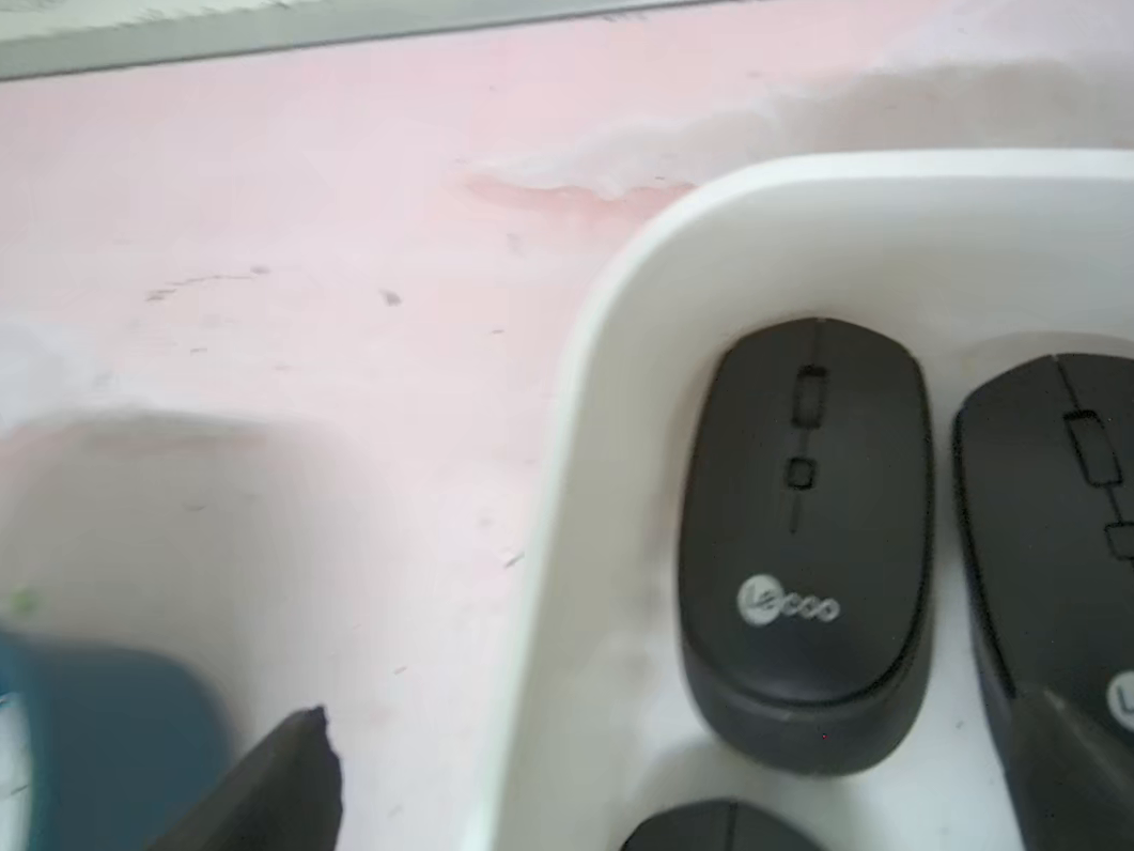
Input: To grasp the mouse at (809, 479), what opening width is needed? Answer in inches. Reply in plain English.
Output: That'd be about 2.2 in.
